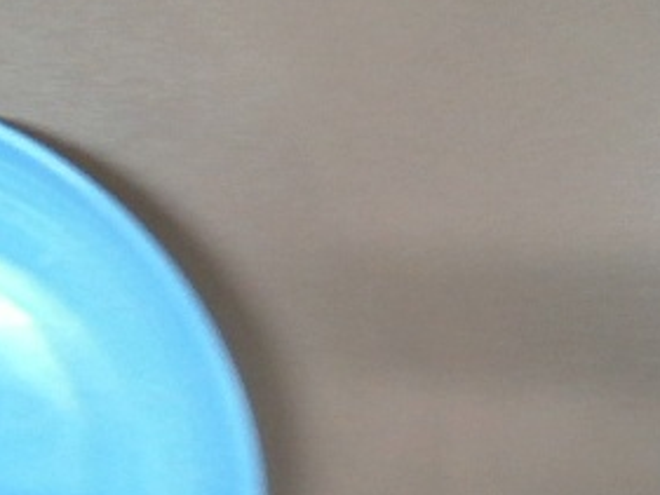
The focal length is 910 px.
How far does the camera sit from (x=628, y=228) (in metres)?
0.223

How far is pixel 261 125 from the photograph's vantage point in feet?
0.729

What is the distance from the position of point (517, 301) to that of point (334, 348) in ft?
0.149

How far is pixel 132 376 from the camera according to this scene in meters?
0.218

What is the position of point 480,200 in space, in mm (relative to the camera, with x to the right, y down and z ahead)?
(35, -11, 223)

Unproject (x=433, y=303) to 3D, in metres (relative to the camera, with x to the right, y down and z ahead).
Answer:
(0.025, 0.014, 0.223)

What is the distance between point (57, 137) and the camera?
223mm

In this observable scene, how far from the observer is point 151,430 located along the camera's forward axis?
0.716 ft

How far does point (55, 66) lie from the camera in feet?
0.729

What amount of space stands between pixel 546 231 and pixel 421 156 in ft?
0.113

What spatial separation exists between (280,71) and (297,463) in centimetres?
9.5

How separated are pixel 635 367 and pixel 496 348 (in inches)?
1.33

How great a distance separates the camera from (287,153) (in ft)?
0.730

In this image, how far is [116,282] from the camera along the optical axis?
0.700ft

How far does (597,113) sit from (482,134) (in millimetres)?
27

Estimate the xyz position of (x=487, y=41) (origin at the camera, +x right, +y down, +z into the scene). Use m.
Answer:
(0.036, -0.047, 0.222)

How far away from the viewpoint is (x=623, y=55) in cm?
22.2

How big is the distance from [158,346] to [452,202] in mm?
78
